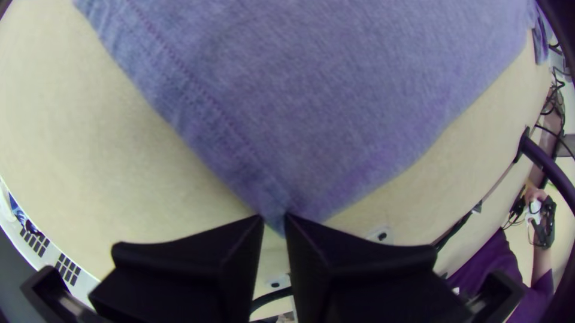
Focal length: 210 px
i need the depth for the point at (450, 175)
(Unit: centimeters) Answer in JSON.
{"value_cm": 12.1}

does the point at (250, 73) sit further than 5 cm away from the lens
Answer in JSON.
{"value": true}

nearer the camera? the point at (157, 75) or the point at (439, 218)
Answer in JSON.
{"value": "point at (157, 75)"}

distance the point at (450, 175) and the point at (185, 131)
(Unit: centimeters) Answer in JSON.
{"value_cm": 18.6}

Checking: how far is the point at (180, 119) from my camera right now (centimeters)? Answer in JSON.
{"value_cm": 8.0}

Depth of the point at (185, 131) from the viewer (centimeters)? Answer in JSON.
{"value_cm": 8.3}

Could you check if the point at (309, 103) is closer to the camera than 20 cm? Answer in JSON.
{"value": true}

